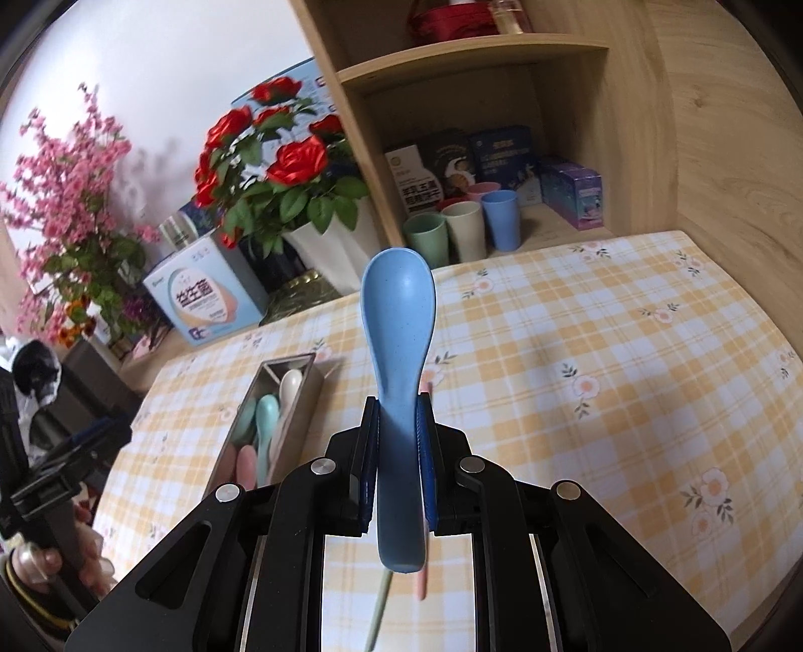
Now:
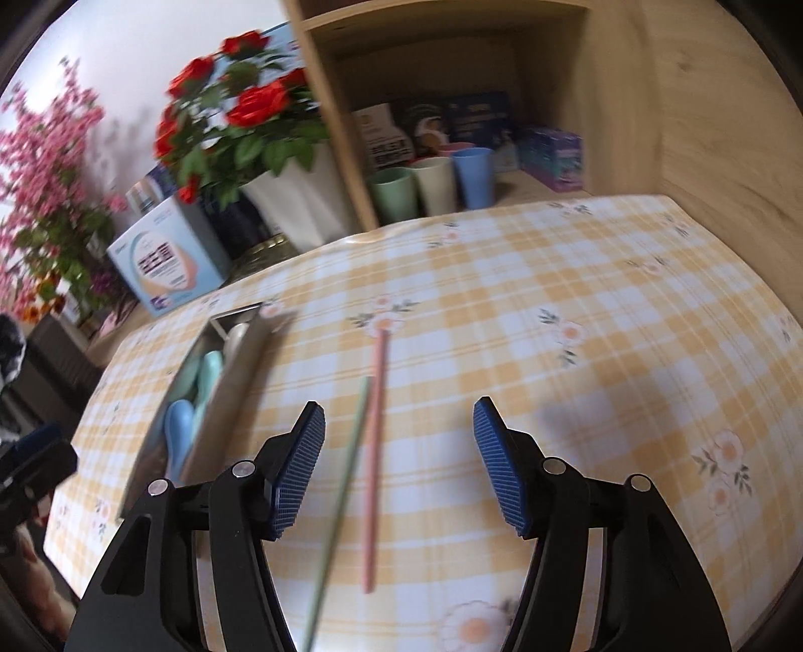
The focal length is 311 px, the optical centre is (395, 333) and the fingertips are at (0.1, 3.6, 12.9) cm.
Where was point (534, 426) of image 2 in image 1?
[552, 469]
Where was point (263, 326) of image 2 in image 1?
[316, 374]
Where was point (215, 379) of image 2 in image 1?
[273, 424]
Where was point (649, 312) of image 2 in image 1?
[656, 362]
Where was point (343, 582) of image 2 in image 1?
[402, 592]
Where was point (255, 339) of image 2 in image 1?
[310, 388]
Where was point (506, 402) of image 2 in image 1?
[530, 449]
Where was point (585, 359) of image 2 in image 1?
[598, 410]
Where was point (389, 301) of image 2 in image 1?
[430, 353]
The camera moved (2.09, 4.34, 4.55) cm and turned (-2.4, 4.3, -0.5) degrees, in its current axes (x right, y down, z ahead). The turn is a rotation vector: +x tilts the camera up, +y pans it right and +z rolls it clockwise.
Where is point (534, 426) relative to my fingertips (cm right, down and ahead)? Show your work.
In image 1: (552, 469)
Lens distortion: too large to triangulate
Estimated depth ≈ 18.9 cm
Right of the camera ≈ 9.4 cm
Down from the camera ≈ 6.3 cm
Offset = (right, down, depth) - fingertips = (9.4, 6.3, 18.9) - (0.1, 3.6, 12.9) = (9.3, 2.7, 6.0) cm
If I closed now, would that point be between the fingertips? no
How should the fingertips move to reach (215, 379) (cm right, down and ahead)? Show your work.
In image 1: (273, 424)
Lens distortion: large, but it mostly cancels out here
Without the rotation = (273, 424) rotated by (2.4, -4.3, 0.5) degrees = (246, 412)
Disparity in y = 412 - 379 = 33 px
Pixels from centre = 412 - 333 = 79 px
Depth = (focal length * move down - pixels from centre * move ahead) / disparity = (311 * 4.34 - 79 * 4.55) / 33 = (1349.74 - 359.45) / 33 = 990.29 / 33 = 30.0 cm
Right of the camera ≈ -20.0 cm
Down from the camera ≈ 5.1 cm
Offset = (right, down, depth) - fingertips = (-20.0, 5.1, 30.0) - (0.1, 3.6, 12.9) = (-20.1, 1.5, 17.1) cm
If I closed now, would that point be between the fingertips? no
